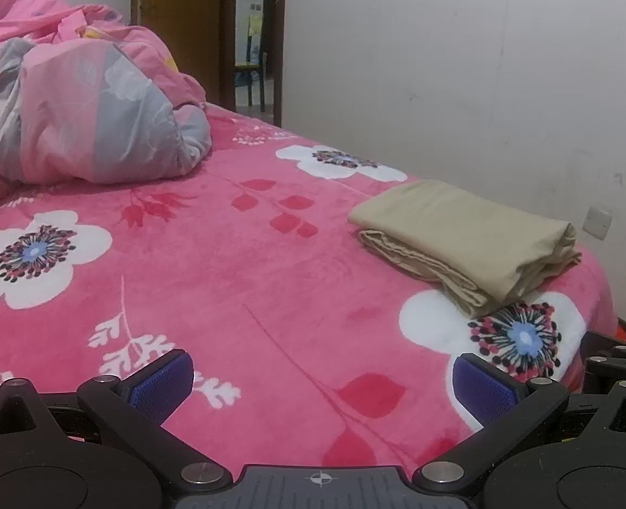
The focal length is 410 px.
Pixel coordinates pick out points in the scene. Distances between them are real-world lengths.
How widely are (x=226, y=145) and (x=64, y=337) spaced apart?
60.9 cm

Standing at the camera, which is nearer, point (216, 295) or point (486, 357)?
point (486, 357)

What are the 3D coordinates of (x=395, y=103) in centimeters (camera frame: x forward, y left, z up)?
(152.1, -32.3, 59.8)

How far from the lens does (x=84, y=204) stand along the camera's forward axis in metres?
0.603

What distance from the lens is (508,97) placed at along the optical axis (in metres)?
1.135

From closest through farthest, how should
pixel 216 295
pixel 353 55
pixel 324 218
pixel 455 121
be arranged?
pixel 216 295, pixel 324 218, pixel 455 121, pixel 353 55

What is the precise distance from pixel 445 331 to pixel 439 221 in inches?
6.59

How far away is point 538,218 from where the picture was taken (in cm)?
49.3

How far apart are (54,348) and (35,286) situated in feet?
0.445

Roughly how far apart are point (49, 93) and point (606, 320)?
961 millimetres

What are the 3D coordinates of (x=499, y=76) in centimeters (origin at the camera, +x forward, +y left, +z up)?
(113.2, -59.8, 58.0)

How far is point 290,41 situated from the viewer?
1.897 m

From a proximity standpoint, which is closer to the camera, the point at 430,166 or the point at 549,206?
the point at 549,206

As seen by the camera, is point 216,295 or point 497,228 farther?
point 497,228

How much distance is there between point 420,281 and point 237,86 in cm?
280.4

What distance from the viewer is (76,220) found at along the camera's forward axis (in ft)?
1.819

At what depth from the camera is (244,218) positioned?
22.78 inches

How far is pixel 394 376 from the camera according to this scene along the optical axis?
330mm

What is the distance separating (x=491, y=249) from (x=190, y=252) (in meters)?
0.362

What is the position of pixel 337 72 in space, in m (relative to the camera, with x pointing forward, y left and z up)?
(1.716, -0.108, 0.820)

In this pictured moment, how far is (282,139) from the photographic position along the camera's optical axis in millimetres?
911

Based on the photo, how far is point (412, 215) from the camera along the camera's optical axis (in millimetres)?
510

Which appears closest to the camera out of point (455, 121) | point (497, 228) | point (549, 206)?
point (497, 228)
